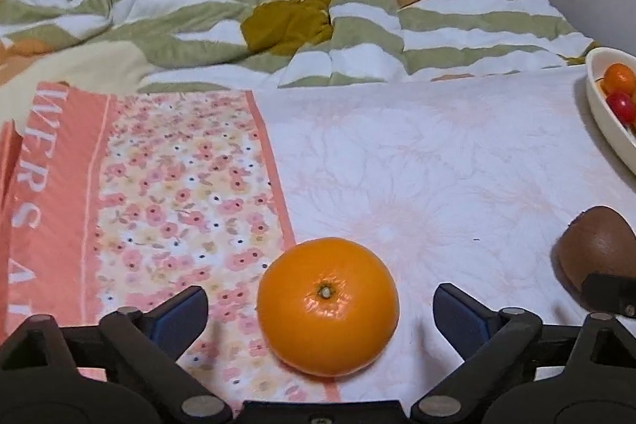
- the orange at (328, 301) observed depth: 14.5cm
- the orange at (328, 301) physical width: 5.6cm
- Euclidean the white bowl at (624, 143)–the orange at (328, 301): 26.3cm
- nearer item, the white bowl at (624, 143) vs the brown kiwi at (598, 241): the brown kiwi
